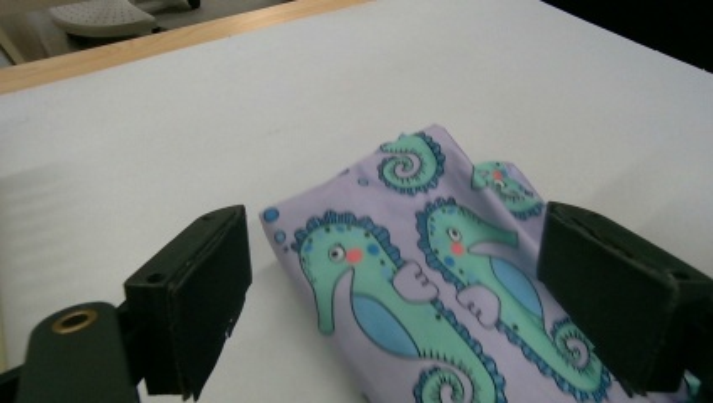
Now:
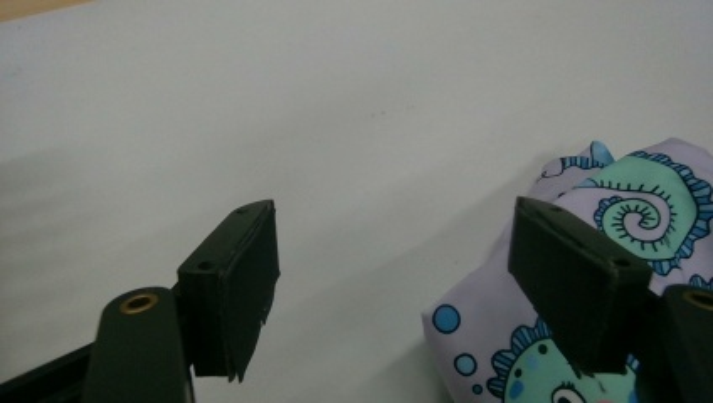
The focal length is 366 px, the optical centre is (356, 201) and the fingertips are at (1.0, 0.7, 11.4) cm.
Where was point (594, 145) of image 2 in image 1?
[401, 134]
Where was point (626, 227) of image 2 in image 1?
[395, 171]
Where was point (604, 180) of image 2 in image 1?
[388, 148]
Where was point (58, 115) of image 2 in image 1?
[52, 144]
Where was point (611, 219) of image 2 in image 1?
[388, 168]
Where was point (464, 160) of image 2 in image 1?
[327, 154]
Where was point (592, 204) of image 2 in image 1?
[379, 160]
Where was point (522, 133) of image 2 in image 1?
[369, 136]
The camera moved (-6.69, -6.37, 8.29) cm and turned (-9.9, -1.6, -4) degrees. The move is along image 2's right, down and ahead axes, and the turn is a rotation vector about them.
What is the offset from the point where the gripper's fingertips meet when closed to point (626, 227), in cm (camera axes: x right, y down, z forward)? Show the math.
Same point in image 1: (395, 171)
Lens distortion: small
Corrected for the turn = (395, 171) rotated by (9.9, 1.6, 4) degrees = (411, 109)
Disparity in x = 411 - 626 = -215 px
Pixels from centre = 411 - 356 = 55 px
Depth = (focal length * move right - pixels from centre * move ahead) / disparity = (366 * (-6.69) - 55 * 8.29) / (-215) = (-2448.54 - 455.95) / (-215) = -2904.49 / (-215) = 13.5 cm
Right of the camera = (x - centre x) * depth / focal length = (626 - 356) * 13.5 / 366 = 10.0 cm
Down from the camera = (y - centre y) * depth / focal length = (227 - 201) * 13.5 / 366 = 1.0 cm
From the fingertips = (right, down, depth) - fingertips = (10.0, 1.0, 13.5) - (1.0, 0.7, 11.4) = (9.0, 0.3, 2.1) cm
Would the fingertips close on that exact spot? no
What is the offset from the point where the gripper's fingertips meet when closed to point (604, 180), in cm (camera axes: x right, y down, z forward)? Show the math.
Same point in image 1: (388, 148)
Lens distortion: small
Corrected for the turn = (388, 148) rotated by (9.9, 1.6, 4) degrees = (406, 84)
Disparity in x = 406 - 604 = -198 px
Pixels from centre = 406 - 356 = 50 px
Depth = (focal length * move right - pixels from centre * move ahead) / disparity = (366 * (-6.69) - 50 * 8.29) / (-198) = (-2448.54 - 414.5) / (-198) = -2863.04 / (-198) = 14.5 cm
Right of the camera = (x - centre x) * depth / focal length = (604 - 356) * 14.5 / 366 = 9.8 cm
Down from the camera = (y - centre y) * depth / focal length = (180 - 201) * 14.5 / 366 = -0.8 cm
From the fingertips = (right, down, depth) - fingertips = (9.8, -0.8, 14.5) - (1.0, 0.7, 11.4) = (8.8, -1.5, 3.1) cm
Would the fingertips close on that exact spot? no
